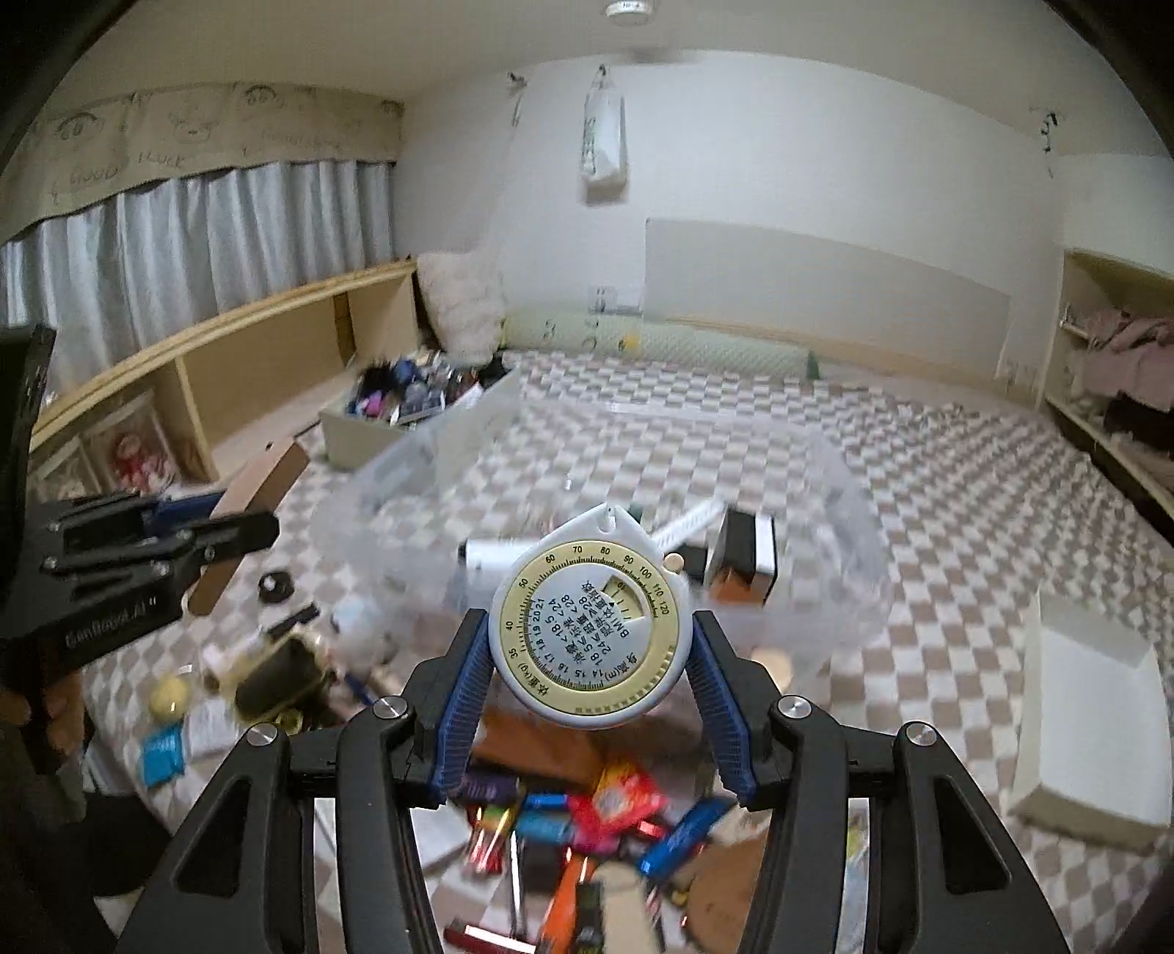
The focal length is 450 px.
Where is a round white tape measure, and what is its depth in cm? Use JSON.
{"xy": [588, 617], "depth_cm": 10.7}
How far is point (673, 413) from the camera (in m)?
0.411
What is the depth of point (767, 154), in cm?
87.0
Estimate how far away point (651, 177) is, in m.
1.003
